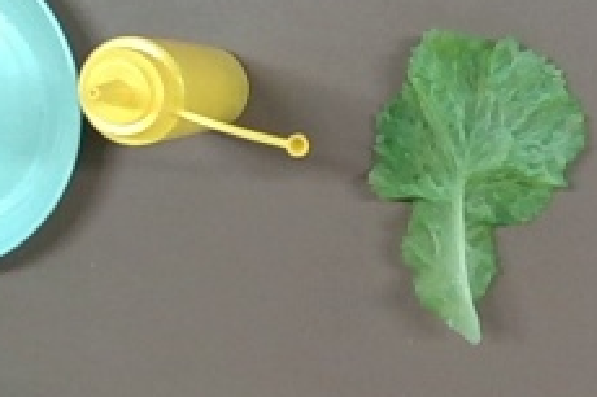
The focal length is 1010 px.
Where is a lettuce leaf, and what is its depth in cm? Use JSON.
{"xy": [476, 151], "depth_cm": 56.7}
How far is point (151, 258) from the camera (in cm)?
60.2
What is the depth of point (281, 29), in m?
0.573
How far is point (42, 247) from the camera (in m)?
0.602
